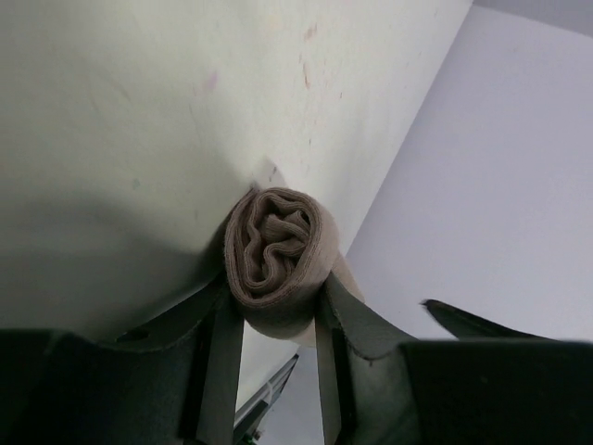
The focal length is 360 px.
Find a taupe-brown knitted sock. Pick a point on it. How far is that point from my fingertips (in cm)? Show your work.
Where the fingertips would meet: at (280, 268), depth ≈ 14.9 cm
Taupe-brown knitted sock: at (281, 236), depth ≈ 12.4 cm
Ahead = object depth - fingertip depth = 12.4 - 14.9 = -2.5 cm
Right of the fingertips ≈ 0.1 cm
Down from the fingertips ≈ -1.4 cm
Straight-line distance = sqrt(ahead^2 + right^2 + down^2) = sqrt((-2.5)^2 + 0.1^2 + (-1.4)^2) = 2.9 cm
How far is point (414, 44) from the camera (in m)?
0.300
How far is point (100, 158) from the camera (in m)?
0.065
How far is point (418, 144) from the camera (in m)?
0.633
